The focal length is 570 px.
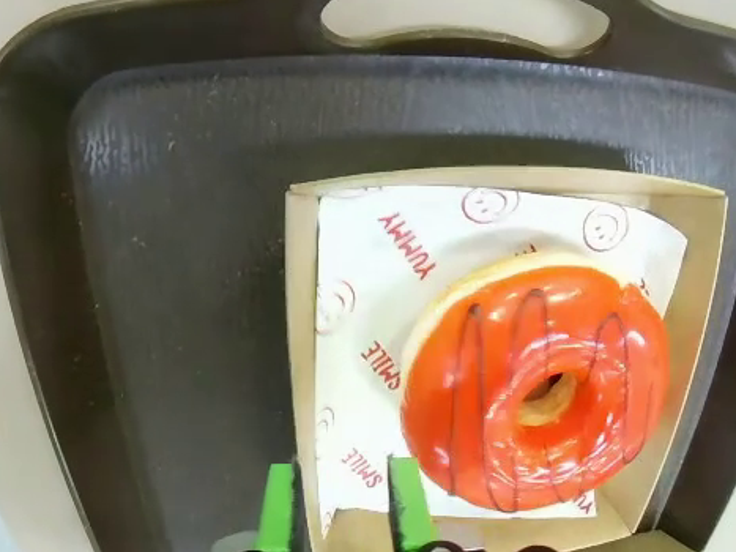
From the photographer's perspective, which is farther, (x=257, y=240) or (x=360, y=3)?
(x=257, y=240)

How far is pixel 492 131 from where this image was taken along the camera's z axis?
0.172m

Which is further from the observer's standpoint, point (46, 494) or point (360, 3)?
point (46, 494)

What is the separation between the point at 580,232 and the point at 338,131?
0.262 feet

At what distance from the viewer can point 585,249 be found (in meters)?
0.169

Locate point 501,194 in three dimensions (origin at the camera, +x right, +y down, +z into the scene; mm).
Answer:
(38, -23, 156)

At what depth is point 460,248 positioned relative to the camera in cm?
16.3

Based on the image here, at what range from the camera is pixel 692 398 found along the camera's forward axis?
219 millimetres

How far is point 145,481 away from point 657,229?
0.715 ft

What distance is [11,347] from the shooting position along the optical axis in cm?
18.8

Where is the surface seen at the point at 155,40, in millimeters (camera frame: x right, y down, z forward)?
(-59, -67, 144)

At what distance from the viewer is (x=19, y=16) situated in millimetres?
145

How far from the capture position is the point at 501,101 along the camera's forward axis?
0.169m

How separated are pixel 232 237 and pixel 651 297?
0.477 ft

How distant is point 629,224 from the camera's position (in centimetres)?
17.5

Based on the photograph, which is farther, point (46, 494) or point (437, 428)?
point (46, 494)

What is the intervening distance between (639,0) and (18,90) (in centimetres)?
17.7
